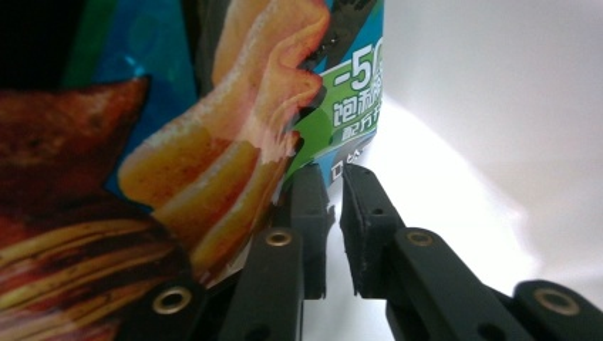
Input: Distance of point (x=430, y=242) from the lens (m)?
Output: 0.069 m.
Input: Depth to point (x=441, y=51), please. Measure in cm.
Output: 13.5 cm.
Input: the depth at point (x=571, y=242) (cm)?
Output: 14.6 cm.
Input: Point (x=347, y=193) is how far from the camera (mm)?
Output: 91 mm.
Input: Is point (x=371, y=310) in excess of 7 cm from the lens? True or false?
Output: True.
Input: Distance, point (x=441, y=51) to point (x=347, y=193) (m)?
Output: 0.088 m.
